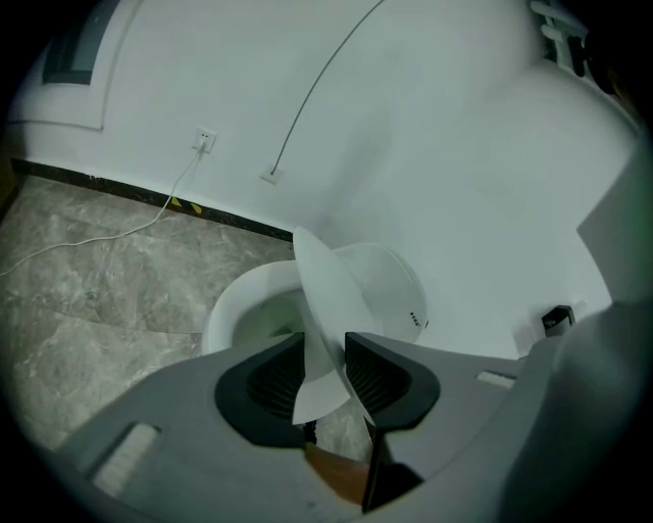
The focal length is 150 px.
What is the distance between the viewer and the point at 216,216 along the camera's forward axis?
0.737m

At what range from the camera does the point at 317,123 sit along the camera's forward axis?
53.5 cm

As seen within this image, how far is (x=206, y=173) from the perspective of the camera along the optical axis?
553mm

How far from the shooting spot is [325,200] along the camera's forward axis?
929 mm

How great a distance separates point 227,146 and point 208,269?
1.827ft

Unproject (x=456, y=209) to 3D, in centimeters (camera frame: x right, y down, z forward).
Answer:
(60.9, -23.8, 58.0)

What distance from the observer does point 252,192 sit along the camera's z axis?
2.398 ft

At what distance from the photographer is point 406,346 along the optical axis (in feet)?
0.223

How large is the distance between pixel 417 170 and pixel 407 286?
692mm

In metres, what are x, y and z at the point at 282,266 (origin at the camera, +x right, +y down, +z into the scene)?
(-0.113, 0.015, 0.378)

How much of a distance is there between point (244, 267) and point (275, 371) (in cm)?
81.2

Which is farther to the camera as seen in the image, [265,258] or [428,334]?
[265,258]

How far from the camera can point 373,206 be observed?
2.966 ft

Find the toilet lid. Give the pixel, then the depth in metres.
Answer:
[327,297], 0.122 metres

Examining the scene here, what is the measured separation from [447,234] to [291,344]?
0.801 meters

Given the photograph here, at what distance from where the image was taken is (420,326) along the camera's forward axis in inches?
16.79

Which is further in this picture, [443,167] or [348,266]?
[443,167]

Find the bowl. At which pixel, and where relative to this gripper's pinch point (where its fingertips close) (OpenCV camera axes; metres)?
[240,306], offset (-0.172, 0.035, 0.152)

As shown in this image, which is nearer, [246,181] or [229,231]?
[246,181]
